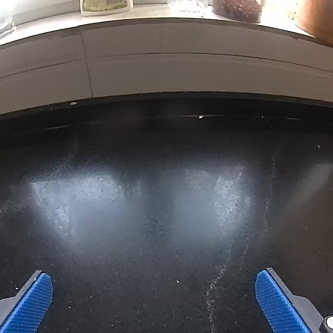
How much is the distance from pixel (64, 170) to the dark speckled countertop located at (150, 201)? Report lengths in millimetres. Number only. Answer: 140
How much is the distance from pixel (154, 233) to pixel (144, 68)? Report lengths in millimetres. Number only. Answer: 250
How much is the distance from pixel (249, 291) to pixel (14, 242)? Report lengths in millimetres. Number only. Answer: 299
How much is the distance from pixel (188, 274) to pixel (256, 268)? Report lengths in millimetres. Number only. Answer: 84
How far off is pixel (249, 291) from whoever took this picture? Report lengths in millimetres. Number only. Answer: 252
